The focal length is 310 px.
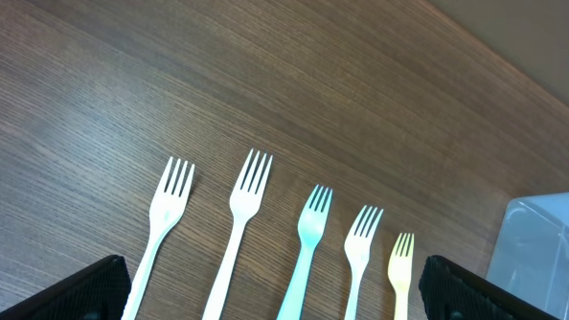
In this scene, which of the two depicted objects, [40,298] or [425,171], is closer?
[40,298]

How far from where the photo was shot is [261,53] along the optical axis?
1.030 feet

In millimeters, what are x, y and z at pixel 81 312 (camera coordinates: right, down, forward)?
(-49, 37, 72)

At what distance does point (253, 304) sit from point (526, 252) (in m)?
0.287

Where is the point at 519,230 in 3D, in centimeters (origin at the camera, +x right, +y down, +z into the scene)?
(26.5, 7.9, 35.3)

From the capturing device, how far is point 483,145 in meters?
0.373

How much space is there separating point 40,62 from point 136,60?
2.95 inches

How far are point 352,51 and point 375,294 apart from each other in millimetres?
254

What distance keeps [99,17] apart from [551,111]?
21.46 inches

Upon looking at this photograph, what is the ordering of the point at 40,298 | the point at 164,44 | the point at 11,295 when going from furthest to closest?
the point at 164,44
the point at 11,295
the point at 40,298

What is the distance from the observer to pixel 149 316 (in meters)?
0.241

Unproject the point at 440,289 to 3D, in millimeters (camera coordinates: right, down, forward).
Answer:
(43, 36, 86)

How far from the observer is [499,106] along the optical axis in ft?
1.287

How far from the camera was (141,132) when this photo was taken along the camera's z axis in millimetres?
266

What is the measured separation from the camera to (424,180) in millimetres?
339

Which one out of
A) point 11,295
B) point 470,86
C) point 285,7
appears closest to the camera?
point 11,295

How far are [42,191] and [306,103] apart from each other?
24.0 cm

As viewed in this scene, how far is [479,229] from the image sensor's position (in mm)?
347

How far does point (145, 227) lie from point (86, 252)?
4.6cm

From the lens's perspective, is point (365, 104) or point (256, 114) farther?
point (365, 104)

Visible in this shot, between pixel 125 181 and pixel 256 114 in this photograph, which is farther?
pixel 256 114

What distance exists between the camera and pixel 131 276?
24.2 cm

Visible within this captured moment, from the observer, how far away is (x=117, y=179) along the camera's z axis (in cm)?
25.3
